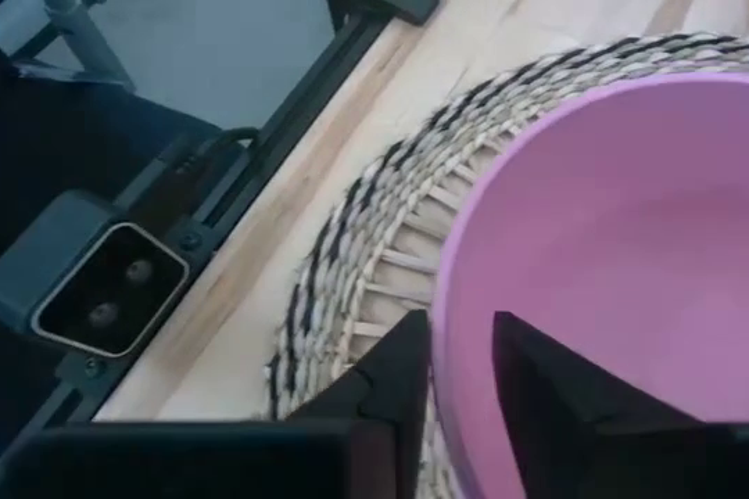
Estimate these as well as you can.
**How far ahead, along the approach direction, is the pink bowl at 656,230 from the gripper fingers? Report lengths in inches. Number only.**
1.7

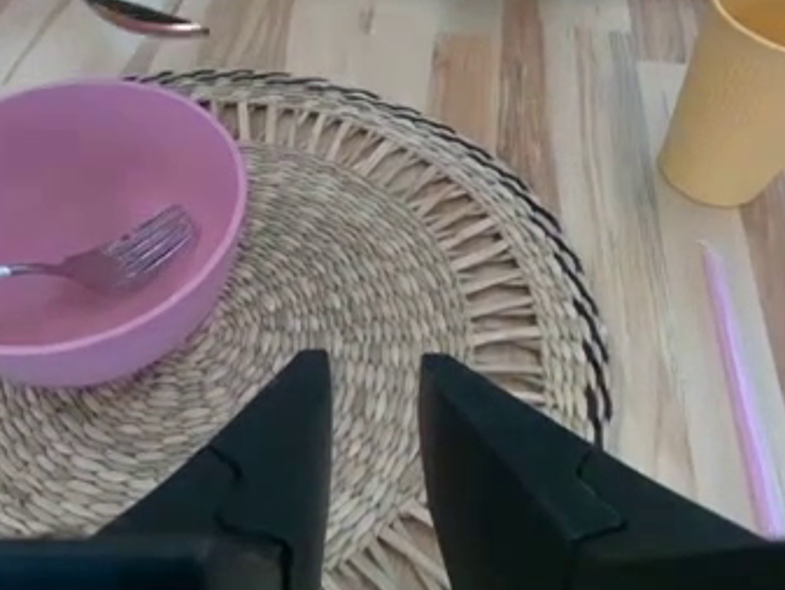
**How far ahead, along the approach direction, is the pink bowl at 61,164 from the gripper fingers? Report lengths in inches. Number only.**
9.9

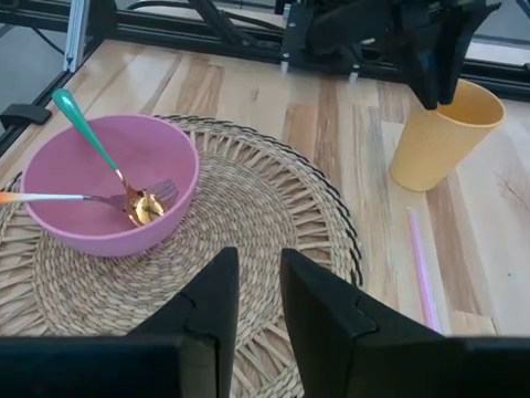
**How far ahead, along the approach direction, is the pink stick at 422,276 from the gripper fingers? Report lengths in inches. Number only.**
7.7

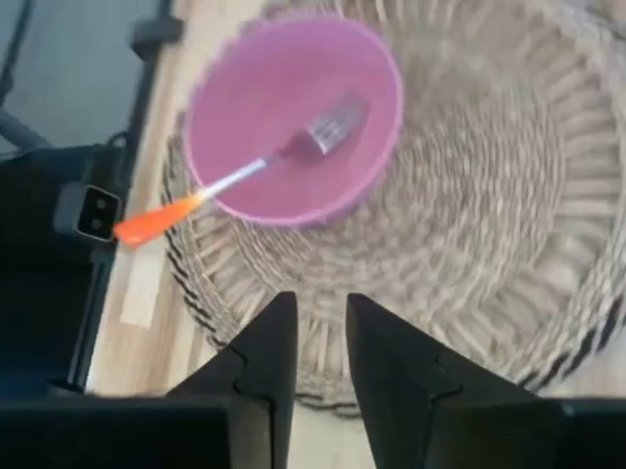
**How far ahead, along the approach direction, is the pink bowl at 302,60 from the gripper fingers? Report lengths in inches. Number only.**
9.5

